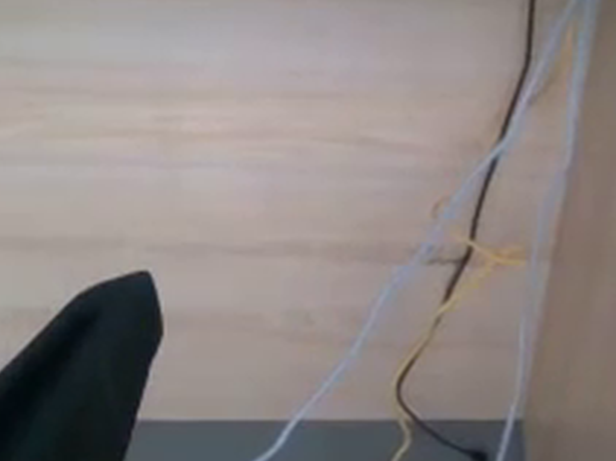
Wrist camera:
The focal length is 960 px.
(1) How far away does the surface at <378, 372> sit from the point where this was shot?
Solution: roughly 1.31m
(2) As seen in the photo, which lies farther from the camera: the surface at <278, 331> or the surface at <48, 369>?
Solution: the surface at <278, 331>
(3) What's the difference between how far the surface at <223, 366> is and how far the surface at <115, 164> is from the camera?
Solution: roughly 0.22m
